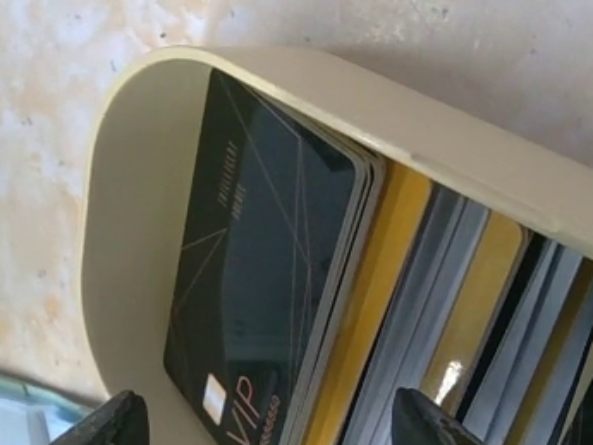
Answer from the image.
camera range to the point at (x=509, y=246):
13.1 centimetres
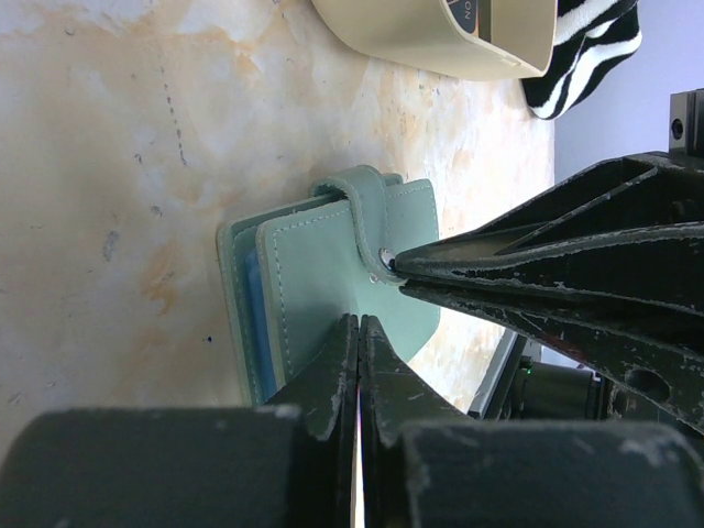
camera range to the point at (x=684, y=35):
49.3 centimetres
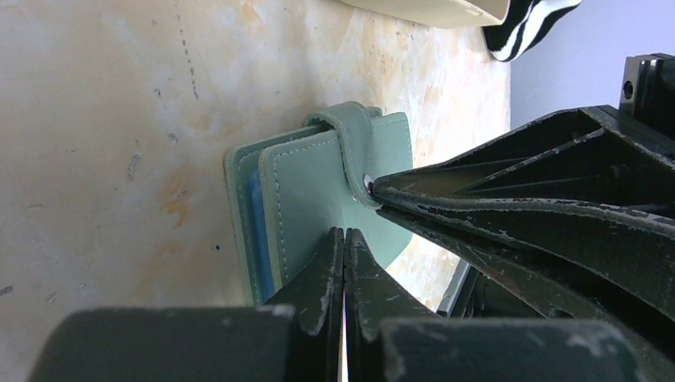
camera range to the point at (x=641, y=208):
9.5 centimetres
